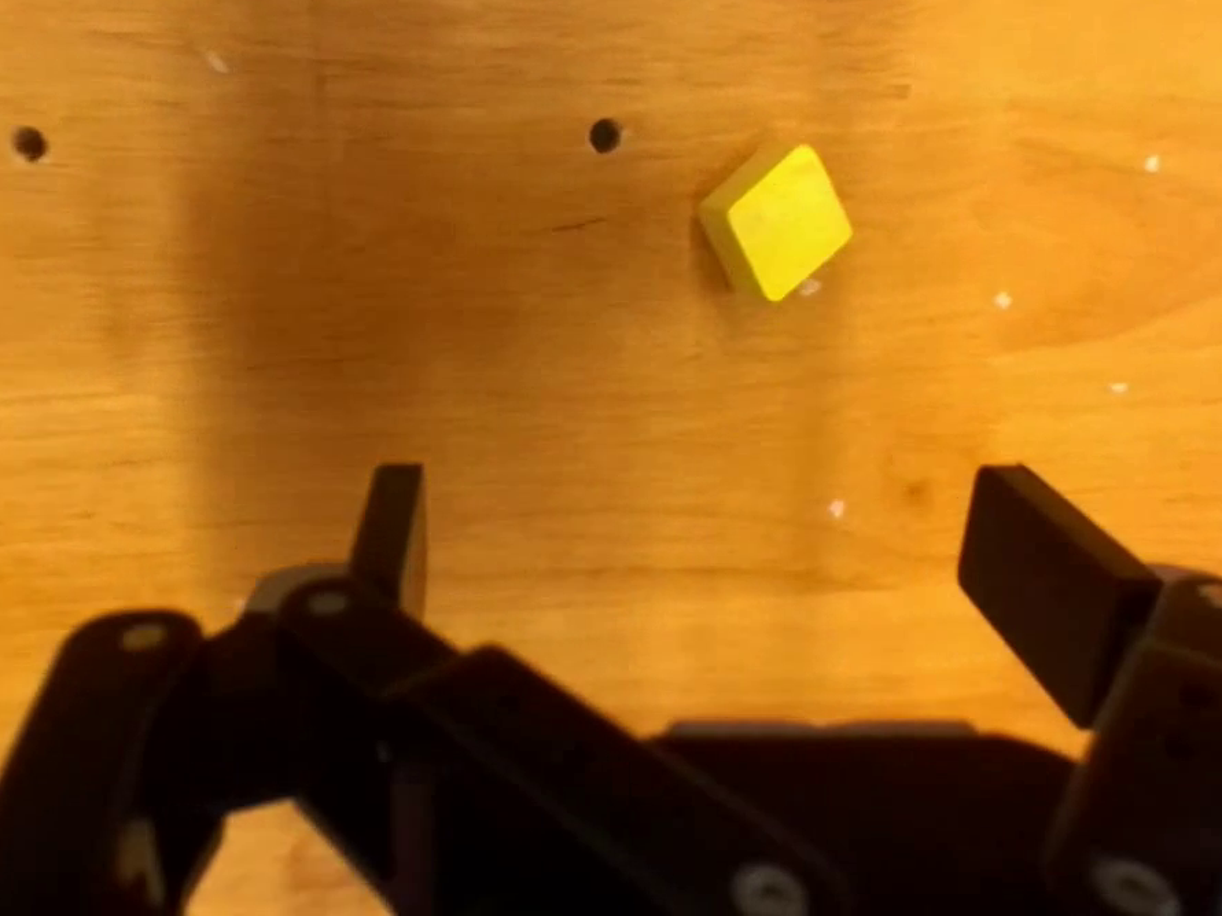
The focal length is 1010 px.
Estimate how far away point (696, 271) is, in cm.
29.8
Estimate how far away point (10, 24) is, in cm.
27.0
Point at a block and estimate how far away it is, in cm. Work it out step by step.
Location: (781, 224)
Edges: (722, 268), (828, 174)
Apparent size = sqrt((828 - 722)**2 + (268 - 174)**2) = 142 px
True size ~ 3.7 cm
Distance = focal length * true size / apparent size = 1010 * 3.7 / 142 = 26.3 cm
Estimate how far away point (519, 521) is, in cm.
30.9
